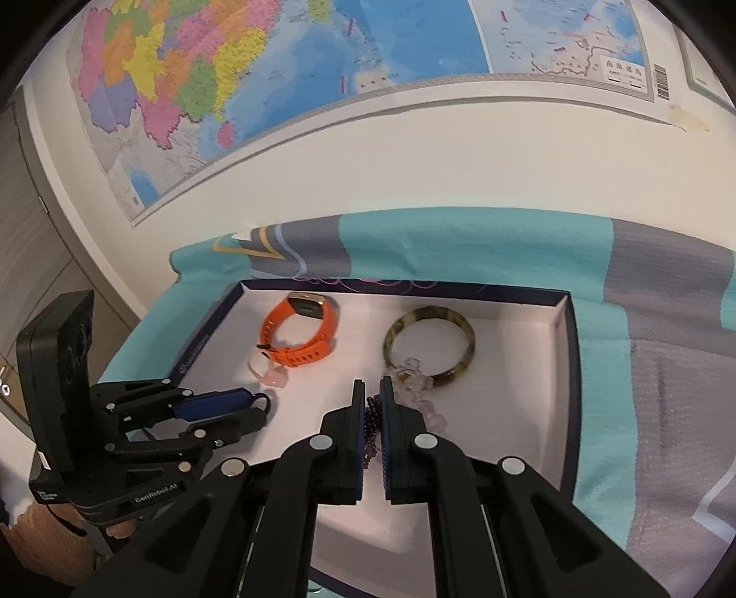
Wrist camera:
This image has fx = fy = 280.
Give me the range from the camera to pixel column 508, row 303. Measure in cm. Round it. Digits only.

17

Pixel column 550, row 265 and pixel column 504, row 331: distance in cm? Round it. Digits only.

8

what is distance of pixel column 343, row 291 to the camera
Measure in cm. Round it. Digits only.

23

